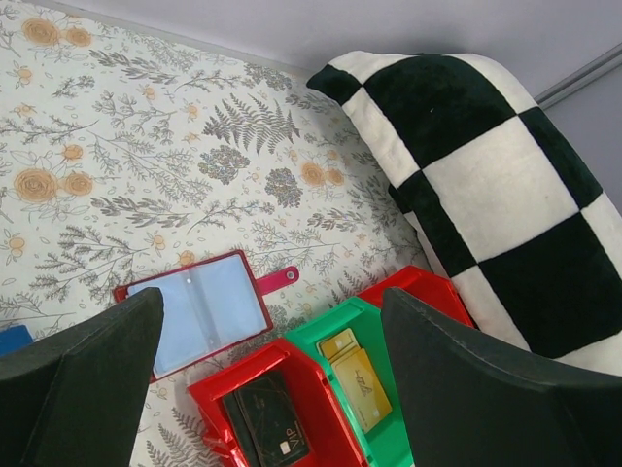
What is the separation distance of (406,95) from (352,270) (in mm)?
251

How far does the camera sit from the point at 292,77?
67.6 centimetres

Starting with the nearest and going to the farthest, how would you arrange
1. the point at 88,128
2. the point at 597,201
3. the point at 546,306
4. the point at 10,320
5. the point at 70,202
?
the point at 10,320, the point at 70,202, the point at 88,128, the point at 546,306, the point at 597,201

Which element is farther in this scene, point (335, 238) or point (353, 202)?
point (353, 202)

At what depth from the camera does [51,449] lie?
7.1 cm

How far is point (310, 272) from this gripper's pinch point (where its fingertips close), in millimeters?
413

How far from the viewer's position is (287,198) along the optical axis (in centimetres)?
58.3

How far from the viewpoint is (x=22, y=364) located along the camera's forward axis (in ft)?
0.241

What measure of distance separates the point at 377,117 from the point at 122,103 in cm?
33.4

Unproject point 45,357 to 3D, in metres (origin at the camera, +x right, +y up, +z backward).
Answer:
(-0.053, -0.025, -0.078)

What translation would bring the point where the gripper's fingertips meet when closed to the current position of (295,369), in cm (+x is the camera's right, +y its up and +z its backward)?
(-0.3, -12.5, -29.7)

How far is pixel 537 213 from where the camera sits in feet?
1.838

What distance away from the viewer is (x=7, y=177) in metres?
0.401

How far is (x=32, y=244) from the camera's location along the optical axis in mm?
394

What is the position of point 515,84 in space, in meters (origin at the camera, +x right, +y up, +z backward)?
(0.306, 0.224, -0.650)

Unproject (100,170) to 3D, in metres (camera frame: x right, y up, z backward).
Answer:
(-0.239, 0.071, -0.456)

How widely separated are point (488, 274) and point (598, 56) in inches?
21.87

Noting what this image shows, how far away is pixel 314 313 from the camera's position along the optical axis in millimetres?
540

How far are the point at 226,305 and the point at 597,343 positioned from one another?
1.535ft

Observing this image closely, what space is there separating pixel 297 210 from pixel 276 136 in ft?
0.386

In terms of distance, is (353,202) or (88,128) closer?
(88,128)

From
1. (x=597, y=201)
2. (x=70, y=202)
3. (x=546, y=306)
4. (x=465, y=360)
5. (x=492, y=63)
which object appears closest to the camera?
(x=465, y=360)

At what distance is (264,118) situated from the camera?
61.3 cm

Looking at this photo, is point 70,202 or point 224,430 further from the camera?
point 70,202

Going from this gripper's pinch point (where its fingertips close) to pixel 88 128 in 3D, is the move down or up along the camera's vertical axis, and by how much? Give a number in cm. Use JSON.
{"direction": "up", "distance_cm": 14.2}

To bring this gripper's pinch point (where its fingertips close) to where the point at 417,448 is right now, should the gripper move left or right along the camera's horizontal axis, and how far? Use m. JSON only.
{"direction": "right", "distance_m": 0.042}
